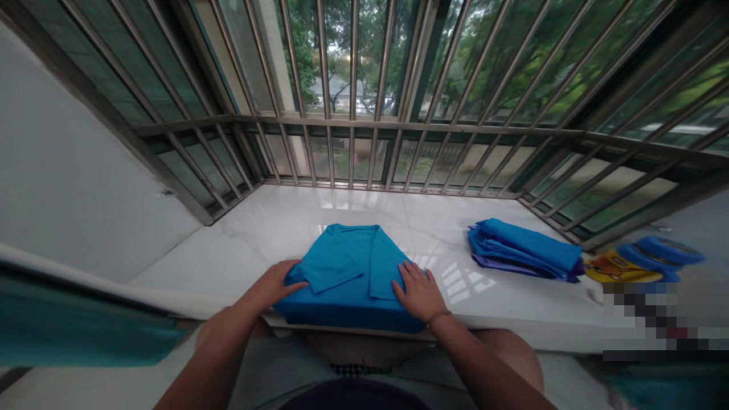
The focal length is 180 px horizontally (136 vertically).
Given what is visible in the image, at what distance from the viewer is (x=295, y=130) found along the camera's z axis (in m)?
0.805

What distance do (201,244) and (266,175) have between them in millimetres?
555

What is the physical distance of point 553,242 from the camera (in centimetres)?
52.7

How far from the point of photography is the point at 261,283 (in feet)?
1.374

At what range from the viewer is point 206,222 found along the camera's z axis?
2.271ft

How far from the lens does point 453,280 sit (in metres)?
1.746

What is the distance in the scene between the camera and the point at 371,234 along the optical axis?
678 millimetres

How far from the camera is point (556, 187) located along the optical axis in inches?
32.72

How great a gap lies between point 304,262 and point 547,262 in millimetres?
704

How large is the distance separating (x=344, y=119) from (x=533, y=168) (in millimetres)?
961

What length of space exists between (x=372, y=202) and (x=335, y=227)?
49.4 centimetres

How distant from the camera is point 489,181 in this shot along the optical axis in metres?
0.909

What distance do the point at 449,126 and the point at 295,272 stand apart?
878mm

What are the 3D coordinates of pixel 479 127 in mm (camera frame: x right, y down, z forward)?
(474, -373, 694)

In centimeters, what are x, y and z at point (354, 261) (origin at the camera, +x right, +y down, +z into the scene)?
(-1.5, 26.4, 56.7)

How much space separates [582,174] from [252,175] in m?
1.516

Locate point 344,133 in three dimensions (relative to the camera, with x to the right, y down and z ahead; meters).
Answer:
(-0.067, -0.384, 0.779)

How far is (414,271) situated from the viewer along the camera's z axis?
52.1 centimetres
